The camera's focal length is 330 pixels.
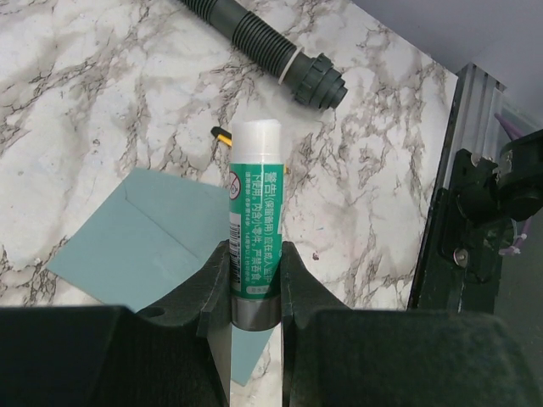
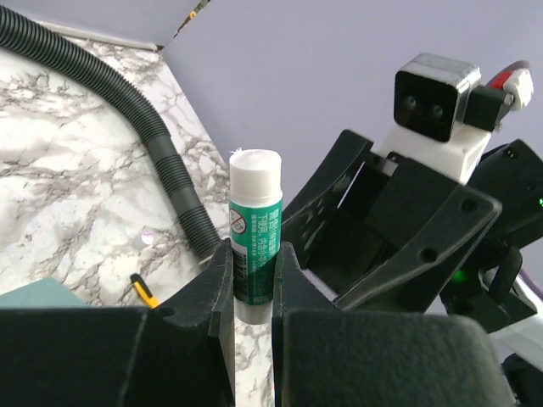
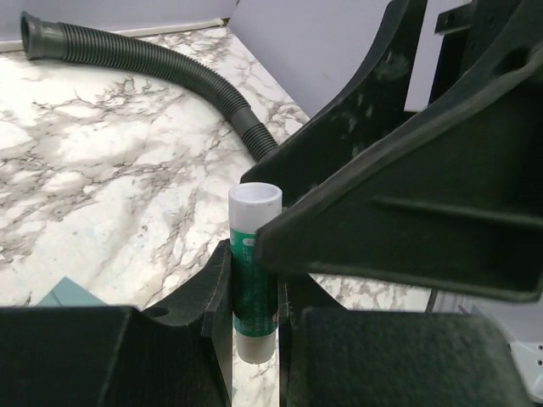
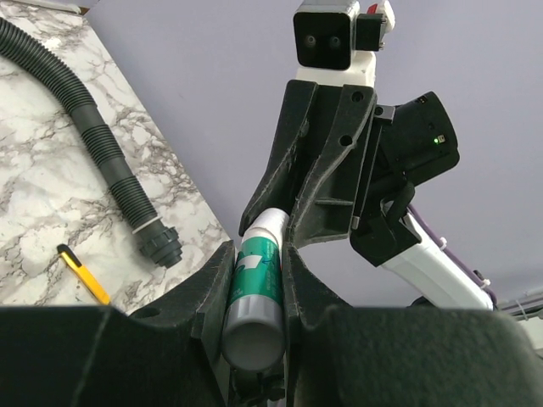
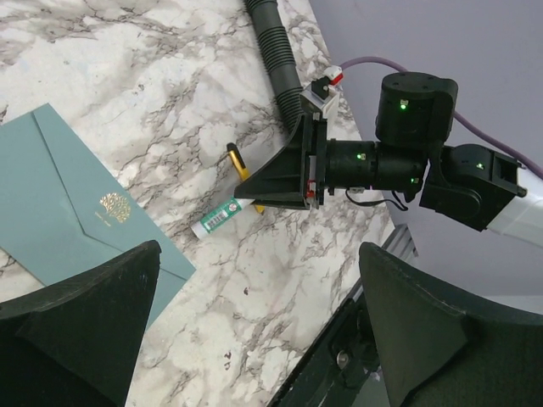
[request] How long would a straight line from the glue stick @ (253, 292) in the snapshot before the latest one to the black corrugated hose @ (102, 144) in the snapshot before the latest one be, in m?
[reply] I get 0.536 m.
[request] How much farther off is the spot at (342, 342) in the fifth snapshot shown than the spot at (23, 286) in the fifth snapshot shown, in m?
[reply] 0.278 m, approximately.
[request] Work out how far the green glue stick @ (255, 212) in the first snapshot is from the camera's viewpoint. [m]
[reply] 0.111 m from the camera.
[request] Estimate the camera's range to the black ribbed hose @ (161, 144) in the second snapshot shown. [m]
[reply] Looks like 0.557 m.
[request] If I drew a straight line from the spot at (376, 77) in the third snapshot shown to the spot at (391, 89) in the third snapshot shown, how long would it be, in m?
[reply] I get 0.010 m.
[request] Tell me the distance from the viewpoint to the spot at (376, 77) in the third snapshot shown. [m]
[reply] Somewhere near 0.151 m.
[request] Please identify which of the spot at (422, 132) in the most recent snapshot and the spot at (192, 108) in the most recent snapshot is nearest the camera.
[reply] The closer one is the spot at (422, 132) in the most recent snapshot.
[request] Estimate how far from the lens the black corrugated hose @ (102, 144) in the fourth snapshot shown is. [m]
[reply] Somewhere near 0.544 m.
